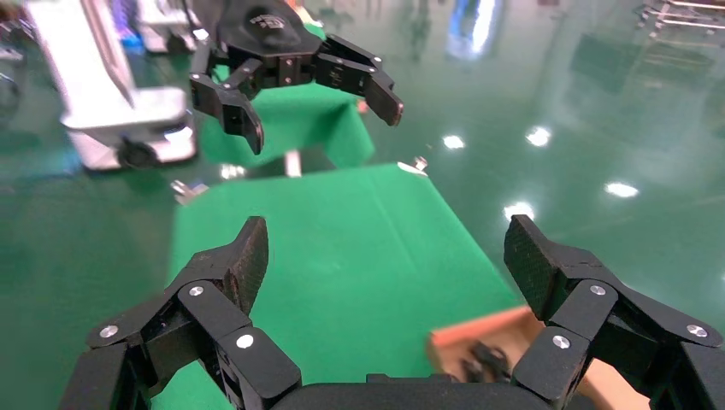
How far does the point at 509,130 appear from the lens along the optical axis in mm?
2159

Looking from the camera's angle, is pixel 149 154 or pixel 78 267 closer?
pixel 78 267

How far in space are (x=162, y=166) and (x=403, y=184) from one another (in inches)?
58.96

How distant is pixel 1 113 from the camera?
2140 millimetres

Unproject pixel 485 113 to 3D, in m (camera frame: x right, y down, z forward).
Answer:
(0.744, -0.595, 2.303)

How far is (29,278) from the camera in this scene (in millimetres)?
1312

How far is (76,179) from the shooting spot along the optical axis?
5.708 feet

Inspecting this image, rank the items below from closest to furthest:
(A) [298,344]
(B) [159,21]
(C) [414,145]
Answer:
1. (A) [298,344]
2. (C) [414,145]
3. (B) [159,21]

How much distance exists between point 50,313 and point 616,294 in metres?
1.60

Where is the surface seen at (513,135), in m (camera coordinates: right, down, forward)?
(0.844, -0.420, 2.115)

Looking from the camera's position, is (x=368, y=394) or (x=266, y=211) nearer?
(x=368, y=394)

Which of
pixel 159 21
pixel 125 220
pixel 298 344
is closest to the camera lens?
pixel 298 344

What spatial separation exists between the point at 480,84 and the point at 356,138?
66.32 inches

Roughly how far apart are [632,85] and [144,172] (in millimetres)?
3376

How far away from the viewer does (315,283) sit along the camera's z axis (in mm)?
640

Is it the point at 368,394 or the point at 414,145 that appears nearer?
the point at 368,394

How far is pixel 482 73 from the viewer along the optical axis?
2789 millimetres

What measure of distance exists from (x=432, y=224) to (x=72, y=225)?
1.53 meters

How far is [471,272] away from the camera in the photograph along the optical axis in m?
0.69

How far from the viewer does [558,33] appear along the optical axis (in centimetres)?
370.4

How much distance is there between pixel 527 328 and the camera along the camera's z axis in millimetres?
576

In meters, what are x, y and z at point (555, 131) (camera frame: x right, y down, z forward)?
(1.120, -0.460, 2.183)

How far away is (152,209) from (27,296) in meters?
0.52
